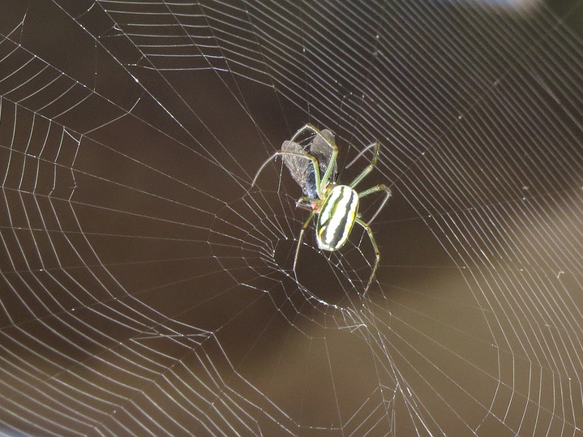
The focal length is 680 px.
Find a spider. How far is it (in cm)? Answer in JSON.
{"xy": [329, 190], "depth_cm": 7.8}
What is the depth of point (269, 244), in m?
0.081
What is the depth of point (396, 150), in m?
0.085
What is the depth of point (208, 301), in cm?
7.9
